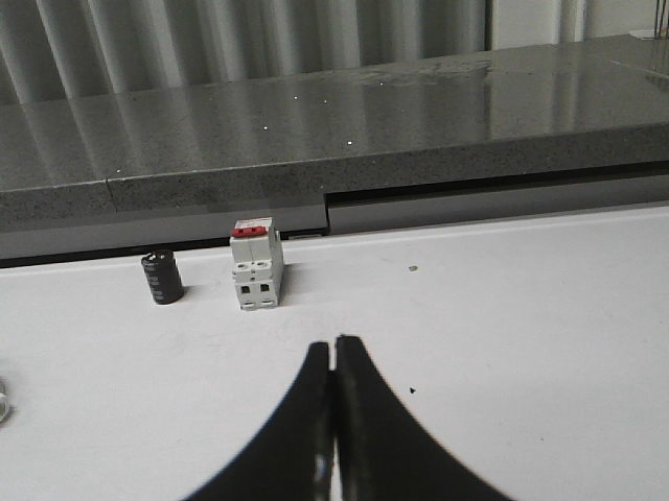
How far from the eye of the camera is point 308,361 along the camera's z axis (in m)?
0.099

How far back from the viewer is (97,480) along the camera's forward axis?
0.323 metres

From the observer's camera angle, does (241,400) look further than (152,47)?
No

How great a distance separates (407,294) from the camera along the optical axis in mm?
467

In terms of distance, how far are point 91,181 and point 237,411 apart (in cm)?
32.6

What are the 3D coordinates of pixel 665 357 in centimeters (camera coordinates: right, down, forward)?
(23.3, 8.3, 36.2)

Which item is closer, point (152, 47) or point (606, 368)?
point (606, 368)

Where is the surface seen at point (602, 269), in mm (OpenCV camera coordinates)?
(245, 28, 469)

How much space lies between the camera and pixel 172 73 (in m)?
1.102

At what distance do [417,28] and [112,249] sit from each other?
75.8 centimetres

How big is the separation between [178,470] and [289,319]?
160 mm

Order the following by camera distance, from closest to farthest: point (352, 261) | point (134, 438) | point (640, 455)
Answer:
point (640, 455) < point (134, 438) < point (352, 261)

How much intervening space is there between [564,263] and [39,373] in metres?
0.472

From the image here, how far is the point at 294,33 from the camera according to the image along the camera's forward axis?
106.7 cm

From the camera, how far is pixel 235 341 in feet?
1.426

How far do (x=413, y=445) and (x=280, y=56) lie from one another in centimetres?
110.8

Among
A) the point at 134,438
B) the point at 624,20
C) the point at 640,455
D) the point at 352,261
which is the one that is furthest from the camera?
the point at 624,20

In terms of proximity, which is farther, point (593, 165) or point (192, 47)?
point (192, 47)

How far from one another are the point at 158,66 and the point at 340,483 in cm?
115.9

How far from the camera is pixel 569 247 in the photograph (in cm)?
51.1

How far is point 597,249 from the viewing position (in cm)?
50.1

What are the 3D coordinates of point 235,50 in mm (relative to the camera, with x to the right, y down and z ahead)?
(-199, -392, 1080)

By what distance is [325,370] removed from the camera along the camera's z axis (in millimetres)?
97
